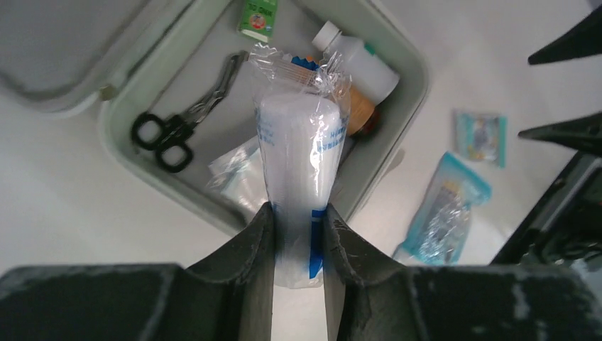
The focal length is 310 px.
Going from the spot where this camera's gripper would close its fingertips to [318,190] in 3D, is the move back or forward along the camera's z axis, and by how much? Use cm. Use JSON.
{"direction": "back", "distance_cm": 2.7}

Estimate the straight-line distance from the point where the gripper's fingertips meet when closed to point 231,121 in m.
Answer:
0.20

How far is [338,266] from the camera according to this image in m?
0.08

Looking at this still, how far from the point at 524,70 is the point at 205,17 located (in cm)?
46.3

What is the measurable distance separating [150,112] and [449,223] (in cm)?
38.5

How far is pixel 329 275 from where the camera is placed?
0.10 meters

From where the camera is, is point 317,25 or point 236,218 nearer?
point 236,218

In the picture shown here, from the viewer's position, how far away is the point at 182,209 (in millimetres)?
320

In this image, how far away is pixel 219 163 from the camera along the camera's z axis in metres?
0.29

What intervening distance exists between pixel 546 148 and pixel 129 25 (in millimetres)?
579

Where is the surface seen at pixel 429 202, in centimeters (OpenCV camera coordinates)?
(16.7, 3.9, 40.7)

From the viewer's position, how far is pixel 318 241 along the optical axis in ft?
0.43

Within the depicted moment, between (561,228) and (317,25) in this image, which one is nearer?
(317,25)

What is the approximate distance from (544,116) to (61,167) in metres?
0.64

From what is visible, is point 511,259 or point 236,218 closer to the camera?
point 236,218

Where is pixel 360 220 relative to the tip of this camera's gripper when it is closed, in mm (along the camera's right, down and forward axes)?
(74, 42, 235)

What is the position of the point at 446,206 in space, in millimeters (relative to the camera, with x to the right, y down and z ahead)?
(190, 44, 404)

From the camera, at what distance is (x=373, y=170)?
0.30 meters

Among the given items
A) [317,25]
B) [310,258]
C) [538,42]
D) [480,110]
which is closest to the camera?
[310,258]

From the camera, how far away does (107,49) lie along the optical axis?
21.2 centimetres

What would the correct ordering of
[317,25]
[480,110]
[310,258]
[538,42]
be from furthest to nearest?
[538,42] > [480,110] > [317,25] > [310,258]

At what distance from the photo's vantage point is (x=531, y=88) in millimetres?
465

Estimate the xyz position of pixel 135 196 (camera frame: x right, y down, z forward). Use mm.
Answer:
(-169, 23, 306)

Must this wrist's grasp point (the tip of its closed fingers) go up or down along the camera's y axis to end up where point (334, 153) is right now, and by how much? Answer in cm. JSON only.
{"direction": "up", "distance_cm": 2.5}

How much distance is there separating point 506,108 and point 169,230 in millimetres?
487

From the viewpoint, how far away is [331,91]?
115mm

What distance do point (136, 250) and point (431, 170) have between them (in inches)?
14.47
